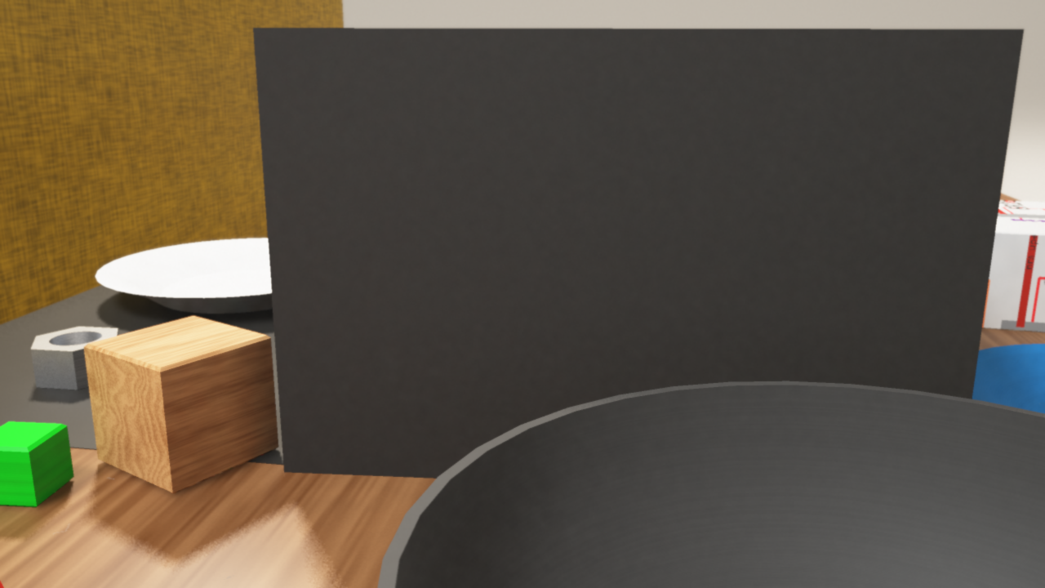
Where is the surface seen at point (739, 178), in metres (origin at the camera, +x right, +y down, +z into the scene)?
(0.076, -0.040, 0.314)

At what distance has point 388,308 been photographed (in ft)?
1.104

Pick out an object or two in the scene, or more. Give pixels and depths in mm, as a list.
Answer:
- nut (64,358): 439 mm
- plate (197,276): 656 mm

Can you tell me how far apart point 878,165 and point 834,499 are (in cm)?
12.3

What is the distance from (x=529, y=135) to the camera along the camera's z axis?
31.6cm

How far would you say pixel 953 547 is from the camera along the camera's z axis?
0.775 ft

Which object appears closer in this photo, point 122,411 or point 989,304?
point 122,411

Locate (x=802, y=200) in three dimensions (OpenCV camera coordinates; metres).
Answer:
(0.098, -0.033, 0.314)

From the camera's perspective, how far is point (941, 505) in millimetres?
240

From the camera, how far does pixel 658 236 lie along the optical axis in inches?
12.65

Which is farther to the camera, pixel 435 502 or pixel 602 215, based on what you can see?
pixel 602 215

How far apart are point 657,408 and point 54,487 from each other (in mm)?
237

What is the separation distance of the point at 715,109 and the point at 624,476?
5.42 inches

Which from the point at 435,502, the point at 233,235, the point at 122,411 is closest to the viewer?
the point at 435,502

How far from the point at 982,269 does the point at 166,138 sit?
1029mm

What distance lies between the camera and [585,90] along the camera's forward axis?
0.310m

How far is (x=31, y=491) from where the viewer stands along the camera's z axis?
0.326 m

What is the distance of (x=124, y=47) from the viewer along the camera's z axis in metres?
1.028
